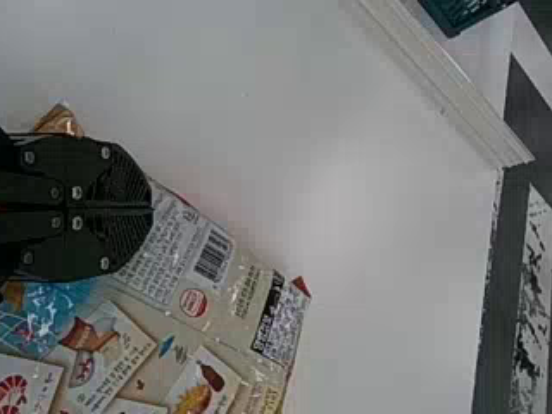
[request] Need the closer of the point at (504,361) and the point at (338,321) to the camera.
[reply] Pretty sure it's the point at (338,321).
[request] Distance from the point at (523,333) to the point at (351,375)?
[reply] Somewhere around 2.267 meters.
[request] Need to know the nearer one: the point at (351,375) or the point at (521,121).
[reply] Closer: the point at (351,375)
[request] what depth is the point at (420,394) at
[reply] I'd say 0.362 meters.
